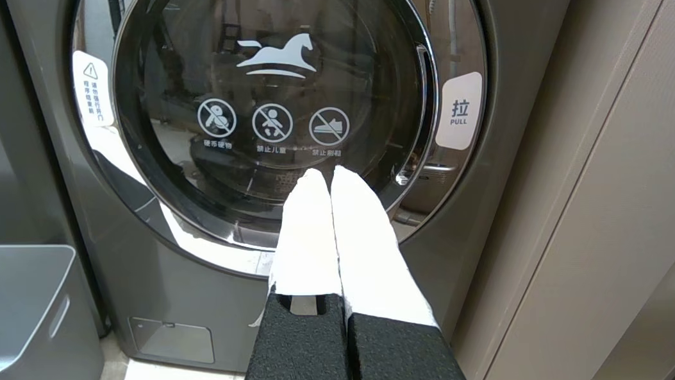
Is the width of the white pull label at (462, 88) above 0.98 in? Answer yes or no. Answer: Yes
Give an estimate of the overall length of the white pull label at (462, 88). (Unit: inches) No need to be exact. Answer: About 4 in
